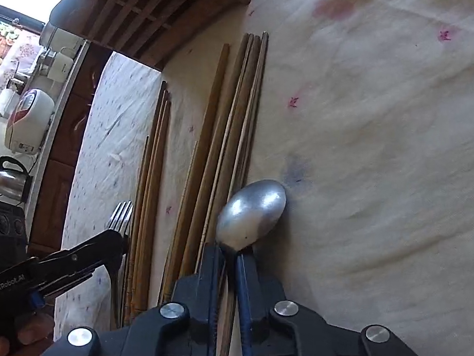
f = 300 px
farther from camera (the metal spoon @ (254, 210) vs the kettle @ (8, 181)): The kettle
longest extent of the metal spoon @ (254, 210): 3.5 centimeters
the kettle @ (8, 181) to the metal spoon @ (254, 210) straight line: 152.9 centimeters
